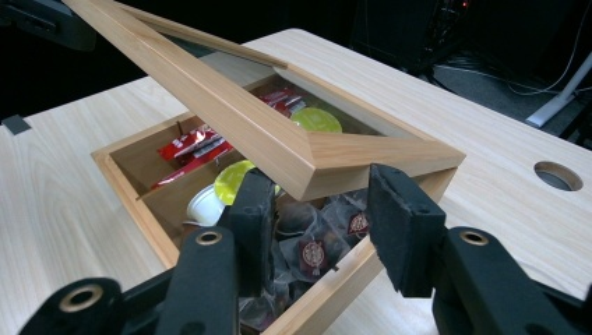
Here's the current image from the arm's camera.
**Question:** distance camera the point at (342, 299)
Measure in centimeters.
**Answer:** around 21.6 centimeters

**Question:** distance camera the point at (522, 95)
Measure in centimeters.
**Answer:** around 167.7 centimeters

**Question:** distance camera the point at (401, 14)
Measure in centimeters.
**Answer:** around 156.5 centimeters

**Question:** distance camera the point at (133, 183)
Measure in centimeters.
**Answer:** around 29.2 centimeters

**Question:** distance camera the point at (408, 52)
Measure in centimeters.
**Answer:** around 166.3 centimeters

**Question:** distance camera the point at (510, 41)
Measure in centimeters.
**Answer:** around 156.0 centimeters

